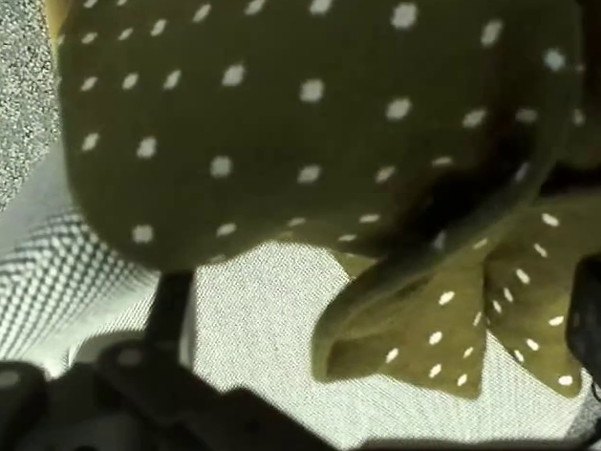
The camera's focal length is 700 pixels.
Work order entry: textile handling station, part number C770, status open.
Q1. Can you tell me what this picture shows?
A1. A close-up view from a gripper's camera shows an olive-green fabric with white dots, folded and draped over a pale textured surface, with dark gripper parts at the edges.

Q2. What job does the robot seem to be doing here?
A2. It seems to be handling a piece of fabric, perhaps lifting or folding it.

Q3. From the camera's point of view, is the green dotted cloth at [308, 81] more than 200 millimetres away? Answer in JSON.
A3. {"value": false}

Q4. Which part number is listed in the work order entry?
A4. The part number listed is C770.

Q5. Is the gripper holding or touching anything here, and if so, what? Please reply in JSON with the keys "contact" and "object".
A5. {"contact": true, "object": "olive-green cloth with white dots"}

